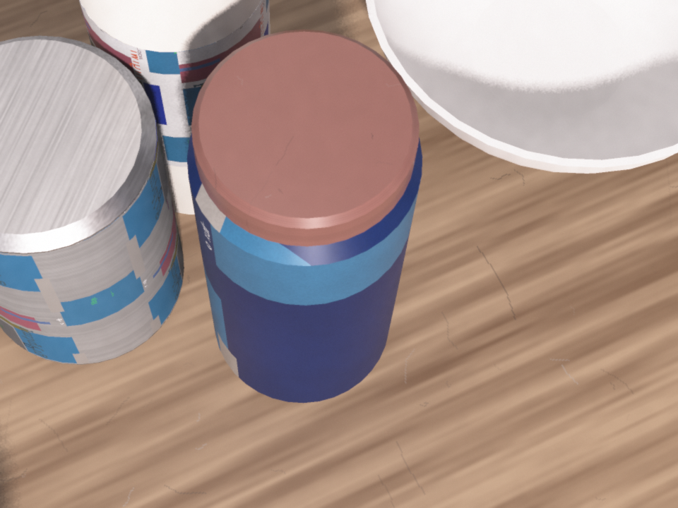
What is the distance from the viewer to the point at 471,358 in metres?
0.456

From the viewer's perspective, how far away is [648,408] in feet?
1.479

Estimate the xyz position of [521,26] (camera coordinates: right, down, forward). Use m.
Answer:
(0.076, -0.095, 0.511)

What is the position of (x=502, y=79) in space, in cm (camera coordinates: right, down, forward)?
(6.7, -7.1, 50.1)

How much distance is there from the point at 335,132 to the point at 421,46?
185mm

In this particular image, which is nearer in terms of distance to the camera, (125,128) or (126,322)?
(125,128)

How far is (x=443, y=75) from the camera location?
19.47 inches

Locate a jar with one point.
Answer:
[304,208]

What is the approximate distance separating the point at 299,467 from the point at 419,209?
0.113m

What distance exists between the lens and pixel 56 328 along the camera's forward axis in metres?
0.411

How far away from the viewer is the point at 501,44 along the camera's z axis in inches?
19.97

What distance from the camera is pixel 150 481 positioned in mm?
434

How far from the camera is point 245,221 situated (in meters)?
0.315

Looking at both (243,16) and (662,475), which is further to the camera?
(662,475)

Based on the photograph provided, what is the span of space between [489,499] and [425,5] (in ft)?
0.661

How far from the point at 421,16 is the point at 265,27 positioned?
12.0 centimetres

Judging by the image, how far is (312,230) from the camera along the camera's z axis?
311 mm

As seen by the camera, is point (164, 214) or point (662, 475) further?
point (662, 475)
